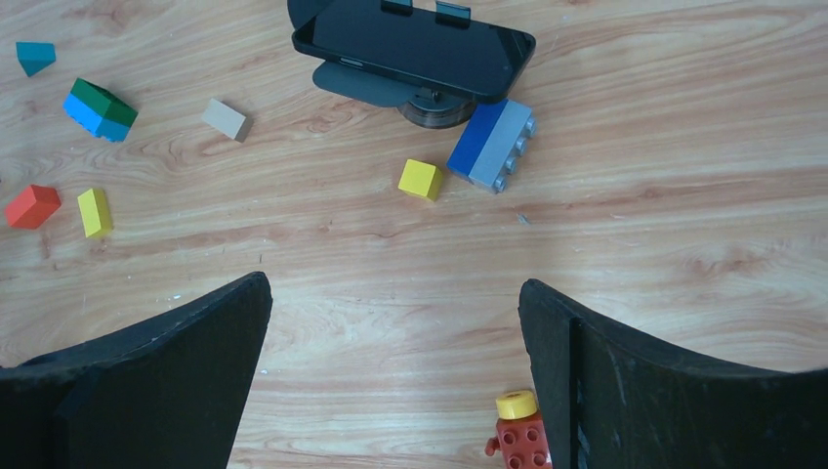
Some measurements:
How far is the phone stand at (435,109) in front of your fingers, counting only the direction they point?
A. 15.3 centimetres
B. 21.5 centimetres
B. 21.5 centimetres

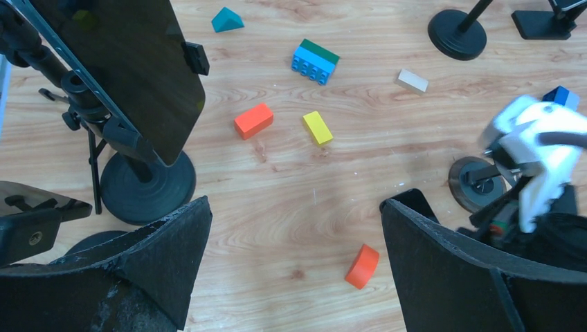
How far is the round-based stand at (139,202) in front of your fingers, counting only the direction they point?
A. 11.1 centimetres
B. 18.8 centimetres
A. 11.1 centimetres

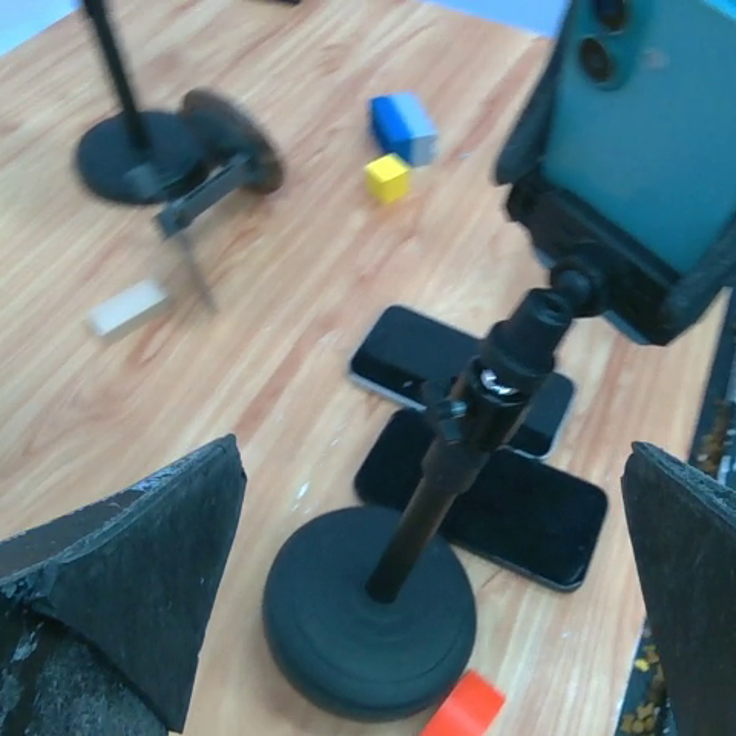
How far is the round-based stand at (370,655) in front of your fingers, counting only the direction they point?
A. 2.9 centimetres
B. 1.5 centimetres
B. 1.5 centimetres

